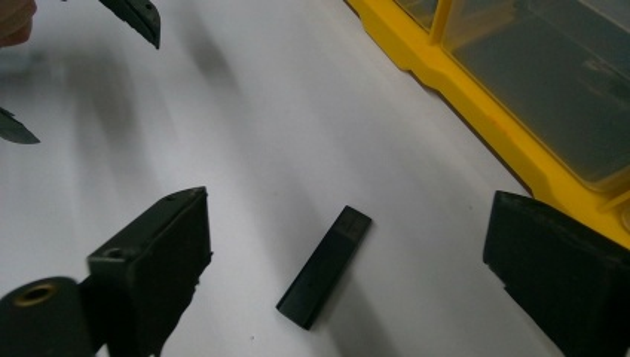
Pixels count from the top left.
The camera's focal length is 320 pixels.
**How long is the small black block in reality in millimeters?**
61 mm

**Give me the width of the small black block, please. In millimeters, please.**
17 mm

**Which of these two is further from the camera: the small black block, the white table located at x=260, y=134?**
the white table

